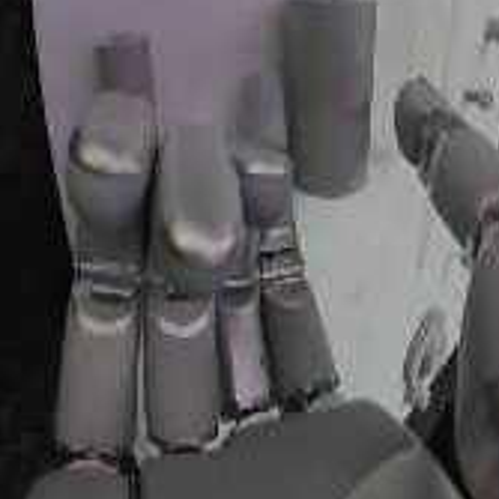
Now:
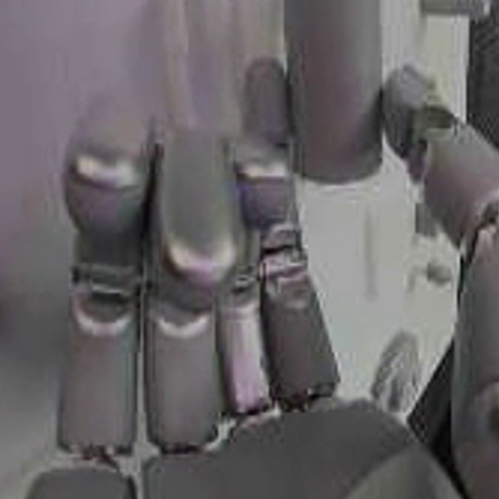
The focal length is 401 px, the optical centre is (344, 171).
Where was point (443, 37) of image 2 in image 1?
[493, 61]
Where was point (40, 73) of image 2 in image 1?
[244, 33]
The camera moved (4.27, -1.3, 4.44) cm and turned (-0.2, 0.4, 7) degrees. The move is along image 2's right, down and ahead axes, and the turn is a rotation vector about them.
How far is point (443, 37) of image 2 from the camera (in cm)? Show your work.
Same point in image 1: (493, 61)
Lens distortion: too large to triangulate
Estimated depth ≈ 28.2 cm
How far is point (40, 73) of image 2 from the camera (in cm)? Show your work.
Same point in image 1: (244, 33)
Lens distortion: too large to triangulate
Estimated depth ≈ 9.0 cm
